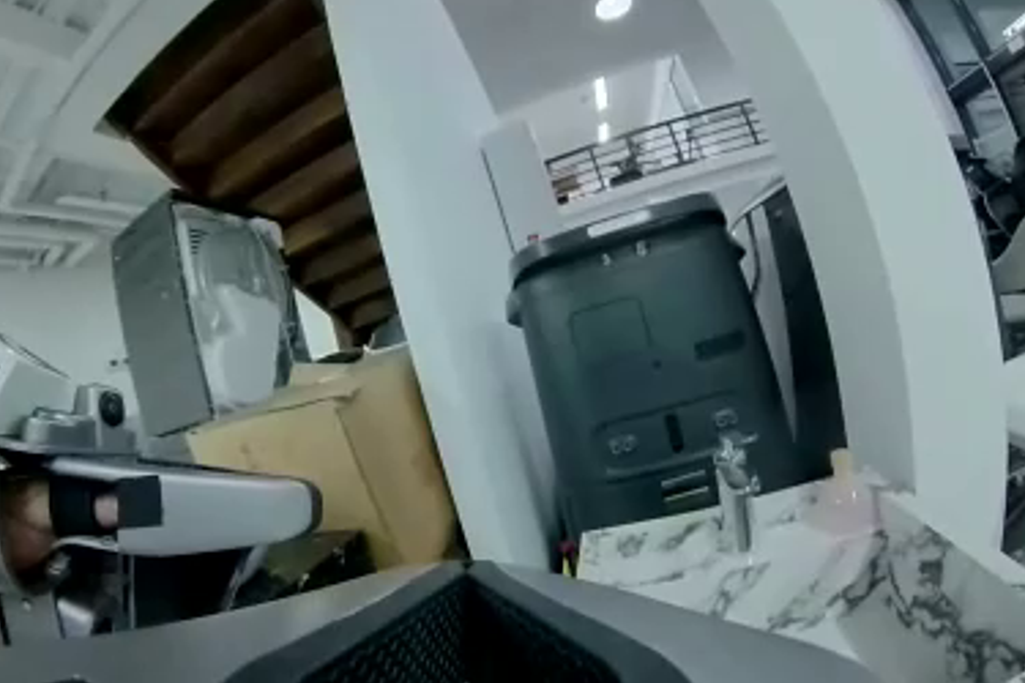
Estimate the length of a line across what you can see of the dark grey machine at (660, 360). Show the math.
Real size ≈ 52.7 cm
Edge pixels: (538, 394), (760, 334)
Apparent size = √((760 - 538)² + (394 - 334)²) = 230 px
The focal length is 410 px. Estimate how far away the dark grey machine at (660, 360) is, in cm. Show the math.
Distance from the camera = focal length · real size / apparent size = 410 · 52.7 / 230 = 93.9 cm
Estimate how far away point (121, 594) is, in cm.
12.6
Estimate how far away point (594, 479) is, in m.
0.91
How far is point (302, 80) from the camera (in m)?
1.59
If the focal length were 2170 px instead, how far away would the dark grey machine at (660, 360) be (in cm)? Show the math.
Distance from the camera = focal length · real size / apparent size = 2170 · 52.7 / 230 = 497.2 cm
